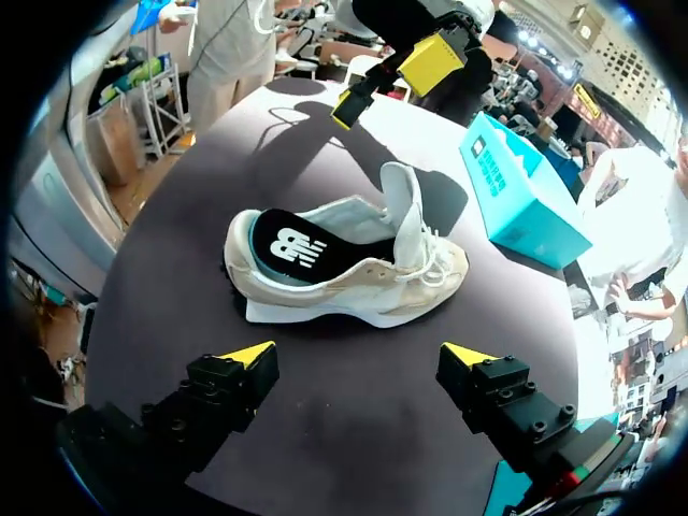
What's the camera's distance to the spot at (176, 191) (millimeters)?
Close to 276 mm.

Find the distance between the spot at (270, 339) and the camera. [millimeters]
Roughly 227 mm from the viewpoint.

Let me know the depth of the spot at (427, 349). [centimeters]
About 26.5 cm.

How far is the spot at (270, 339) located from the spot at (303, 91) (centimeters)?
Somewhere around 69.5 cm.

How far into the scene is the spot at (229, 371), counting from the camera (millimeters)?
Its depth is about 63 mm.

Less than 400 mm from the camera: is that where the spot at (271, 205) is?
yes

